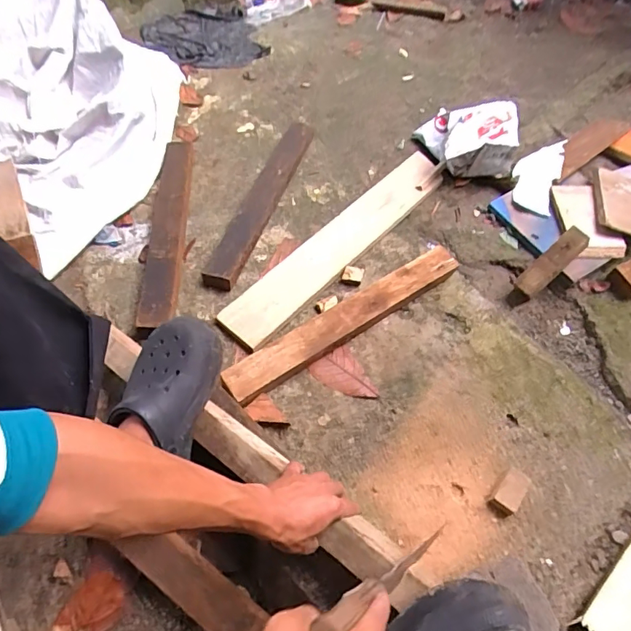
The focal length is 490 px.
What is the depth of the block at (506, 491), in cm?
73.9
